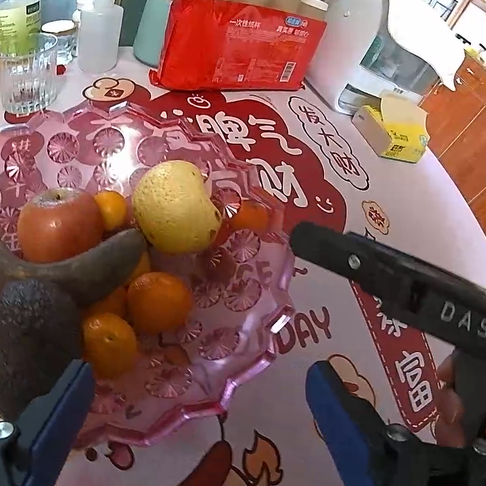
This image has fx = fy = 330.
A grasp on the yellow pear at (175, 207) requires a jaw opening of about 5.5 cm.
Of the red apple at (57, 224) and the avocado at (26, 339), the lower depth value goes to the avocado.
The distance from the camera to the yellow box at (392, 132) is 45.2 cm.
Measured from the camera, the white appliance at (389, 43) is 36.5 cm away.
